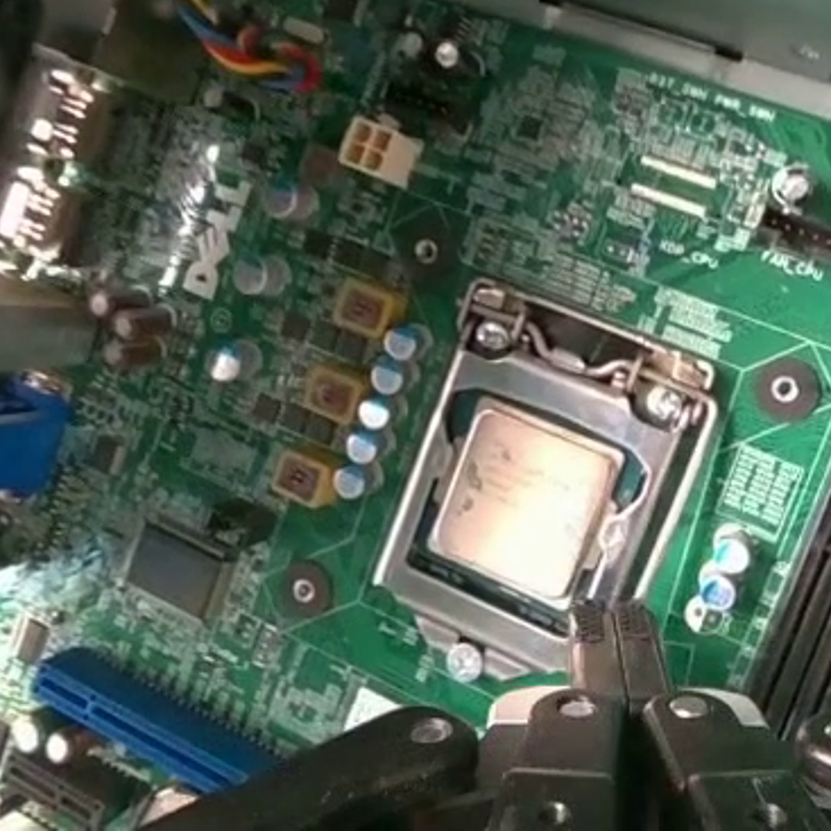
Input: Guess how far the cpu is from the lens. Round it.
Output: Looks like 17 centimetres.
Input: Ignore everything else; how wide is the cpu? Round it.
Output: Approximately 3 centimetres.
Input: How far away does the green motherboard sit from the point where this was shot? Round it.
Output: That's 19 centimetres.
